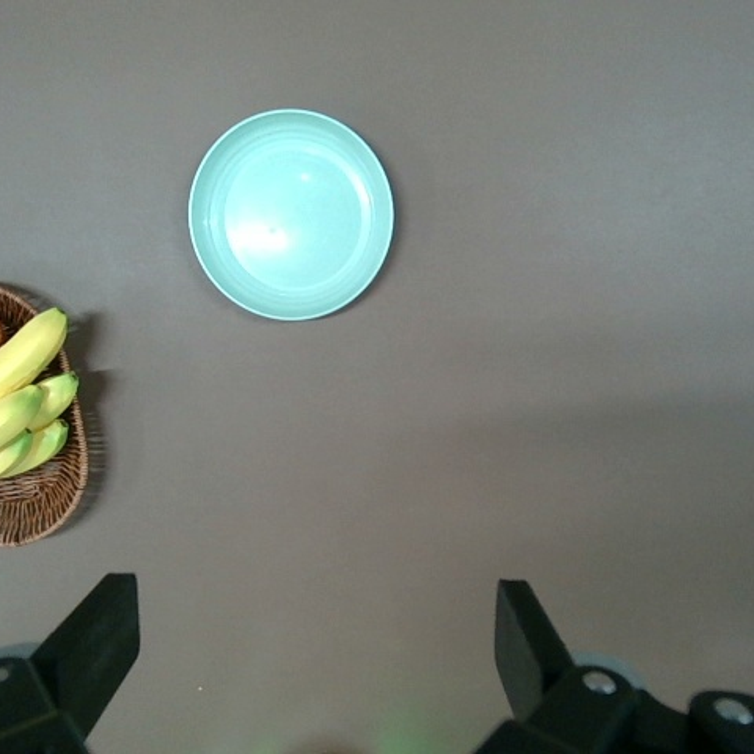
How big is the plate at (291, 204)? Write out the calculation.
Physical span ≈ 19.8 cm
Edges: (291, 110), (291, 319)
Span in pixels = 319 - 110 = 209 px
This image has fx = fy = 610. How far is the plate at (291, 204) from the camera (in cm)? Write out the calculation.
Depth = focal length * physical span / span in pixels = 610 * 19.8 / 209 = 57.8 cm
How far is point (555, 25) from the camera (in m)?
0.578
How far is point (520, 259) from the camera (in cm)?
61.5
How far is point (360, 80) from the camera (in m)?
0.590
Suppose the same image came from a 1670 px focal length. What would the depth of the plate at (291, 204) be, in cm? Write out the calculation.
Depth = focal length * physical span / span in pixels = 1670 * 19.8 / 209 = 158.2 cm
